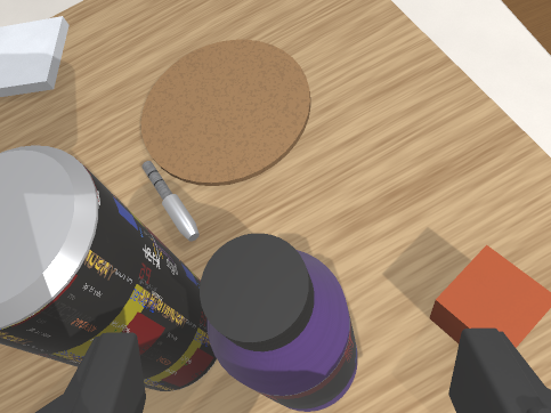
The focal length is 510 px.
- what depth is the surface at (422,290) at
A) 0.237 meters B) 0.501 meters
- A) 0.237 meters
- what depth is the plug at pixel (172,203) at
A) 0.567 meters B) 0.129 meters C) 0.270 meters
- C) 0.270 meters
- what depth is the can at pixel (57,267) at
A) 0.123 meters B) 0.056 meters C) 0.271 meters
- A) 0.123 meters
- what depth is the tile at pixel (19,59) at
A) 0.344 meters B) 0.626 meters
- A) 0.344 meters
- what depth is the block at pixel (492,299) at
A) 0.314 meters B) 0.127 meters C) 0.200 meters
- C) 0.200 meters
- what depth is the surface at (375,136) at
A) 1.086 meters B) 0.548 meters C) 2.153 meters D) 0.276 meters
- D) 0.276 meters
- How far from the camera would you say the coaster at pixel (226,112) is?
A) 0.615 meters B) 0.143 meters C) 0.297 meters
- C) 0.297 meters
